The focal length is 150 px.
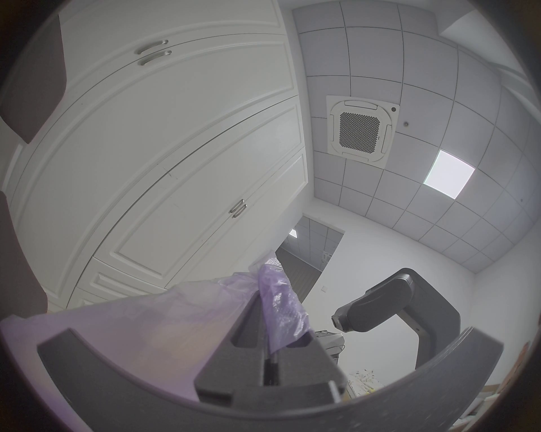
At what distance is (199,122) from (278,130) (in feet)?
1.603

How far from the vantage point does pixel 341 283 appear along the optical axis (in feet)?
6.742

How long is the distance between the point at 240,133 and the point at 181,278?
0.815 metres

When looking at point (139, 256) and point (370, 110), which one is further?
point (370, 110)

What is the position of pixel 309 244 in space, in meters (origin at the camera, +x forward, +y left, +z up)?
(5.140, -1.433, -1.022)

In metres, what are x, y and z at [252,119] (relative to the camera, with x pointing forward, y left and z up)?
(0.638, 0.087, 0.478)

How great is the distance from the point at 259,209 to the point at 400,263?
8.348 feet

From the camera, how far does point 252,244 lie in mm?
1095

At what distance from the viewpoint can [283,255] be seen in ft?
23.703

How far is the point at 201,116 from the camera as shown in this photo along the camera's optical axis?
0.457 m

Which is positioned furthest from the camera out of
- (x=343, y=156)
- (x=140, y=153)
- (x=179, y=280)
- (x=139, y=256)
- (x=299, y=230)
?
(x=299, y=230)

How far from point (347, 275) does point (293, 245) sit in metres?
4.109

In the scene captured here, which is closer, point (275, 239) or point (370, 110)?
point (370, 110)

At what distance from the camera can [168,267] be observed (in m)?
0.606

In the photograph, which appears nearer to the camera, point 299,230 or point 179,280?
point 179,280

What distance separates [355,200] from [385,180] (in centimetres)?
74.8

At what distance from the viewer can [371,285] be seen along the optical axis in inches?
73.02

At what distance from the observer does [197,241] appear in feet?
2.277

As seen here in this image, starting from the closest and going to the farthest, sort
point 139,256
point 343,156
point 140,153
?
point 140,153
point 139,256
point 343,156

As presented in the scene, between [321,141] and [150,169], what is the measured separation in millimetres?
2277

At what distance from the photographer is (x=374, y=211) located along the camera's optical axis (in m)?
2.276

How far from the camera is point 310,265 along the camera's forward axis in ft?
21.543

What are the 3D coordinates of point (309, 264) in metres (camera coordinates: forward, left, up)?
(6.576, -1.867, -2.250)
